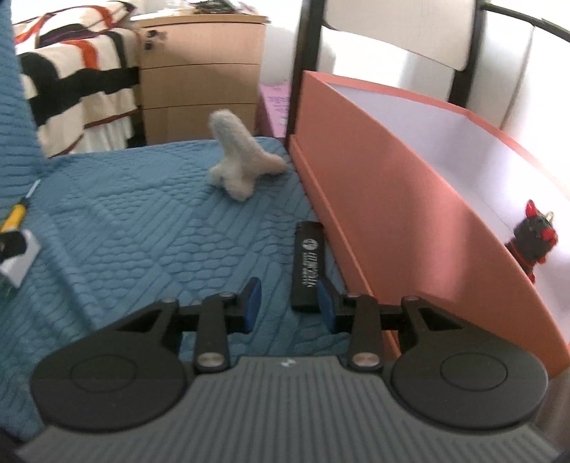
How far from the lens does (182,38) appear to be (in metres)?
0.629

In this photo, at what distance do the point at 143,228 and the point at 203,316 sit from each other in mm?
184

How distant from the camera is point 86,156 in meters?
0.298

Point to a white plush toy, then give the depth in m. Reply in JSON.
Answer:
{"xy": [238, 160], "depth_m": 0.241}

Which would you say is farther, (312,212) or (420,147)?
(420,147)

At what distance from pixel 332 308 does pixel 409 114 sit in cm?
35.0

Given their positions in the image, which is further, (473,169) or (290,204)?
(473,169)

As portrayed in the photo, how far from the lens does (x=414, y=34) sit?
29.3cm

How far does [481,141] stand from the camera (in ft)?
1.088

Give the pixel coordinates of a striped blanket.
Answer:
(78, 82)

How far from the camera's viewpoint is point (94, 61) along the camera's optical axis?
440 millimetres

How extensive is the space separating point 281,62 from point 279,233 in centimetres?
121.0

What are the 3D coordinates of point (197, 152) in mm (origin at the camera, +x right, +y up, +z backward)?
(-120, 88, -325)

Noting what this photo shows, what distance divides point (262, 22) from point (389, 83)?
44.2 cm

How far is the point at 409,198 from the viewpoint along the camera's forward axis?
126 mm

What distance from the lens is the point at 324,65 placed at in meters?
1.089

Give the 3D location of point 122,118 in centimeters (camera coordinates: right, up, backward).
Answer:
(-53.7, 32.4, -67.8)

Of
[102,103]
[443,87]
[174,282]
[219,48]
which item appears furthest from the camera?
[219,48]

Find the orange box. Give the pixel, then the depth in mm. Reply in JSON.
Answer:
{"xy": [374, 213], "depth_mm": 161}

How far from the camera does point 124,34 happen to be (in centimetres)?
58.9
